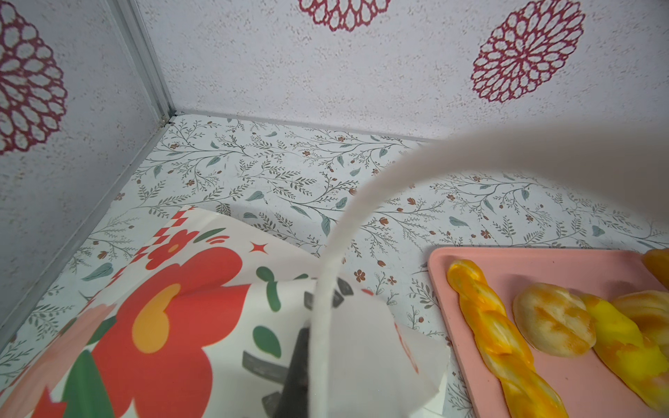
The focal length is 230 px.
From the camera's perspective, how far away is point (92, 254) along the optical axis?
1.048 feet

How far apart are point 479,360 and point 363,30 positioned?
1.677 ft

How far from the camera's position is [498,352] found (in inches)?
10.38

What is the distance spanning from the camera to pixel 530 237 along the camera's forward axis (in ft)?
1.303

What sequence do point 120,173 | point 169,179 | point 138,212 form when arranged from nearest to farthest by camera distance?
point 138,212
point 169,179
point 120,173

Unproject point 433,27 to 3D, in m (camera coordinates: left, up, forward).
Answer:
(-0.216, 0.305, 0.425)

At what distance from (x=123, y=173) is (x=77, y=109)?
0.128 m

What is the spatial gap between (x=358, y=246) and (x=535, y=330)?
227 millimetres

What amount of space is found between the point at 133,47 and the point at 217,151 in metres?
0.244

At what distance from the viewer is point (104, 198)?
0.433 meters

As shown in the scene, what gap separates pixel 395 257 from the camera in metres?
0.353

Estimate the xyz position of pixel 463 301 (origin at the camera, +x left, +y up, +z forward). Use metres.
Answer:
(-0.193, -0.115, 0.304)

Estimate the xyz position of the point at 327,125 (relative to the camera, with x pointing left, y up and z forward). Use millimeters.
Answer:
(-30, 186, 572)

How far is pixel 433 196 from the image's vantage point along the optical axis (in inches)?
17.18

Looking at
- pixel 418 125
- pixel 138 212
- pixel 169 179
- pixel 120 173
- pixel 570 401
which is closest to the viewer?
pixel 570 401

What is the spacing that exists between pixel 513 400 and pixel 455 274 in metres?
0.127

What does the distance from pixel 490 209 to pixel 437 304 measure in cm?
22.5

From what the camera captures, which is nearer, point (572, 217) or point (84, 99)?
point (84, 99)

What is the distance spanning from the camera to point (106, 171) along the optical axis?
1.438ft

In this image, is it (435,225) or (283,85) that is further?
(283,85)

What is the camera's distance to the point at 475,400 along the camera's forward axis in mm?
247

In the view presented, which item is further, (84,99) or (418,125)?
(418,125)

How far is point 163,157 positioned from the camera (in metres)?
0.440
